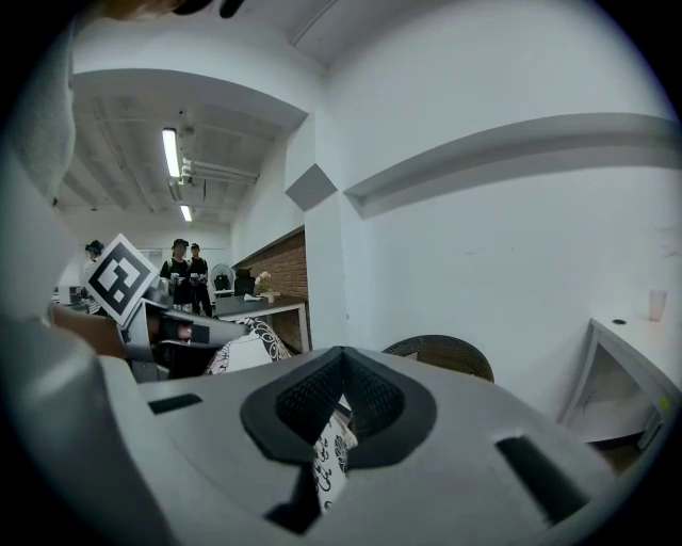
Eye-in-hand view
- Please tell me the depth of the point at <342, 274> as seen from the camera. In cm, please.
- I'd estimate 89.0 cm.
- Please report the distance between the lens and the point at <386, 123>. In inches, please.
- Around 26.0 in.
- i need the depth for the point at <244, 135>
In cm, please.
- 177.9 cm.
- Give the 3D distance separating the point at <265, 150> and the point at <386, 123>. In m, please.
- Around 2.578 m, point to point.
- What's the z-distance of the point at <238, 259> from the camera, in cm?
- It's roughly 370.9 cm from the lens.
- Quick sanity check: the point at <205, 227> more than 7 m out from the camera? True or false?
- False
